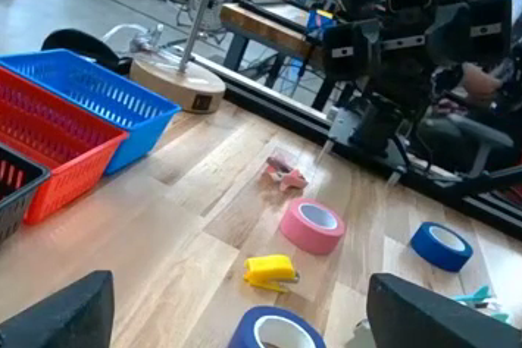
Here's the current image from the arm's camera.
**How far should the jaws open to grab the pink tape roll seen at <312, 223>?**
Looks like 5.8 cm.

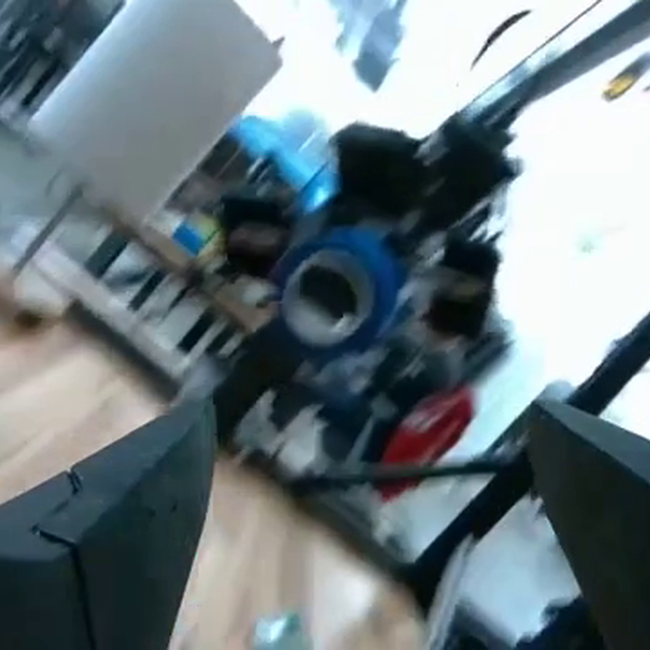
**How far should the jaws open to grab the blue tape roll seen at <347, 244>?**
Looks like 7.1 cm.

